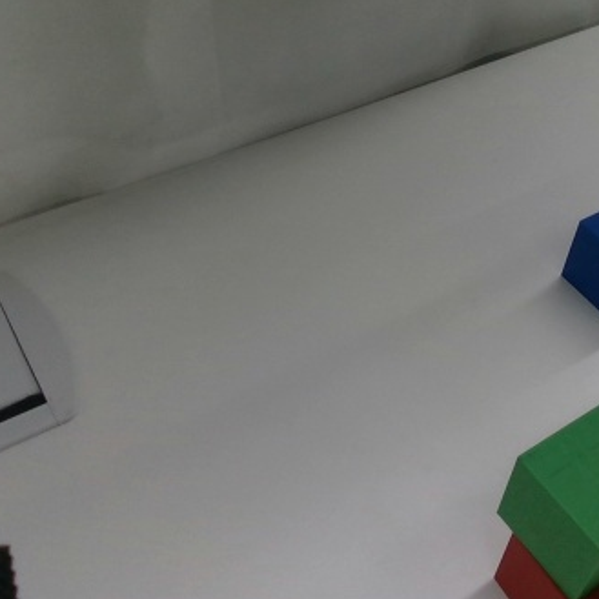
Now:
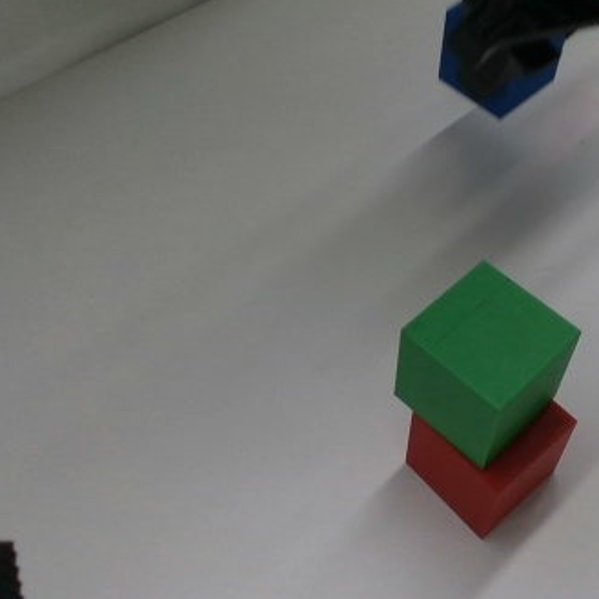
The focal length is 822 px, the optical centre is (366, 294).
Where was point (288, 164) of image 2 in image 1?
[417, 268]
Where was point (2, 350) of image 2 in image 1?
[138, 400]
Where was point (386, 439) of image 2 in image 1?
[477, 550]
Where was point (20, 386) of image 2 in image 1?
[149, 437]
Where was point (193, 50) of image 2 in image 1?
[344, 148]
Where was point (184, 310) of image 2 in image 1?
[304, 390]
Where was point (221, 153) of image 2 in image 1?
[356, 248]
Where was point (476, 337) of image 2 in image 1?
[588, 478]
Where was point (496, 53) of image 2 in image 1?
moved
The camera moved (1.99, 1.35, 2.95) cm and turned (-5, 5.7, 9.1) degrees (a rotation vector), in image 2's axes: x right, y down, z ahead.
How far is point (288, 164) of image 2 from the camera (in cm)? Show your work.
Match in image 1: (417, 268)
Lens distortion: small
Without the rotation = (417, 268) rotated by (5, -5.7, -9.1) degrees = (325, 195)
Disparity in x = 325 − 288 = 37 px
Pixels from centre = 325 − 366 = -41 px
Depth = (focal length × move right − pixels from centre × move ahead) / disparity = (822 × 1.99 − (-41) × 2.95) / 37 = (1635.78 − (-120.95)) / 37 = 1756.73 / 37 = 47.5 cm
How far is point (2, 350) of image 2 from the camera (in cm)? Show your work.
Match in image 1: (138, 400)
Lens distortion: small
Without the rotation = (138, 400) rotated by (5, -5.7, -9.1) degrees = (65, 372)
Disparity in x = 65 − 2 = 63 px
Pixels from centre = 65 − 366 = -301 px
Depth = (focal length × move right − pixels from centre × move ahead) / disparity = (822 × 1.99 − (-301) × 2.95) / 63 = (1635.78 − (-887.95)) / 63 = 2523.73 / 63 = 40.1 cm
